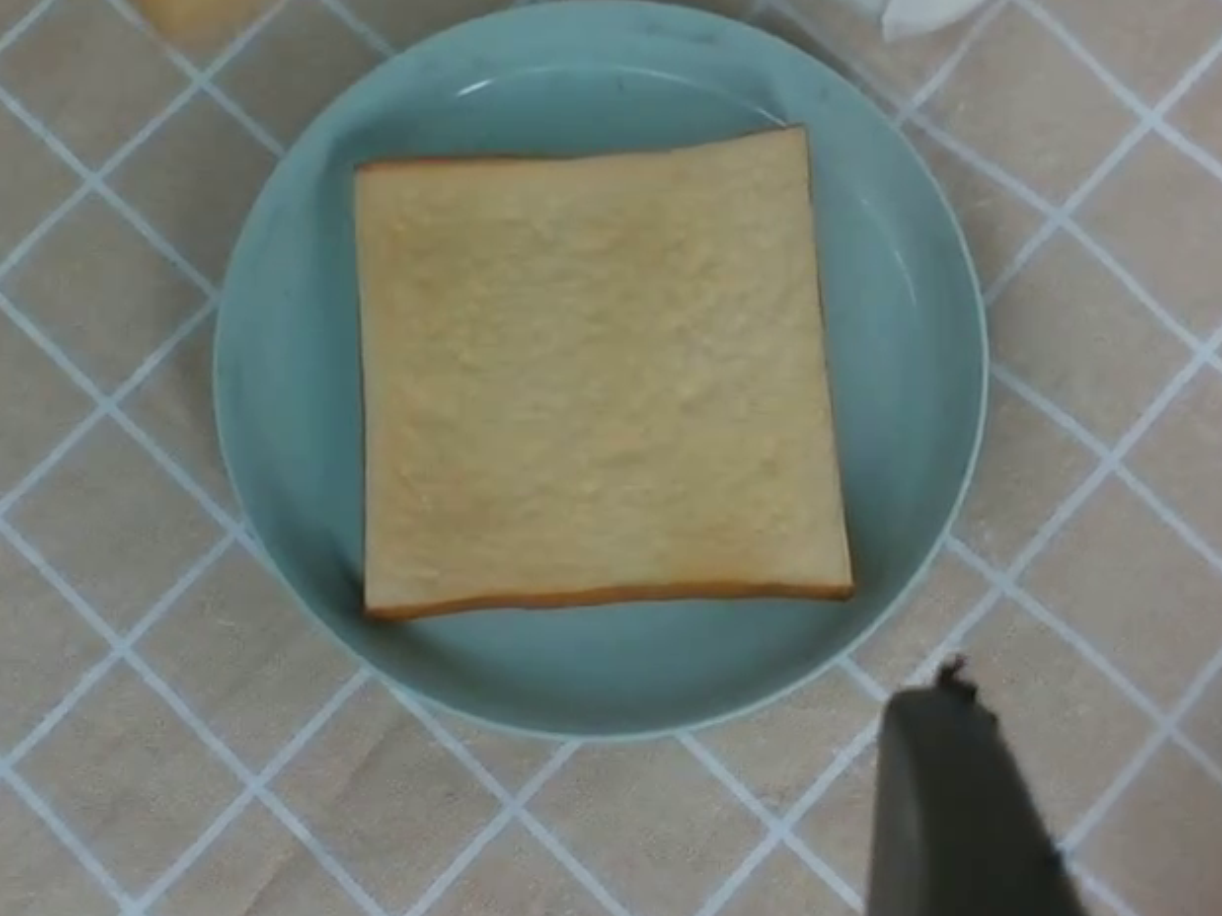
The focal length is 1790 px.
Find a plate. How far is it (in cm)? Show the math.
Pixel: (563, 79)
Edges: (214, 368), (986, 368)
Apparent span = 986 - 214 = 772 px
Physical span ≈ 19.0 cm
Distance from the camera = focal length × physical span / apparent span = 1790 × 19.0 / 772 = 44.1 cm
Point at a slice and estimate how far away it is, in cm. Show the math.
Pixel: (589, 291)
Edges: (363, 384), (826, 362)
Apparent span = √((826 - 363)² + (384 - 362)²) = 464 px
Physical span ≈ 10.9 cm
Distance from the camera = focal length × physical span / apparent span = 1790 × 10.9 / 464 = 42.0 cm
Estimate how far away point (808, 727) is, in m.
0.429
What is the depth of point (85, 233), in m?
0.482
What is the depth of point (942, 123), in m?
0.467
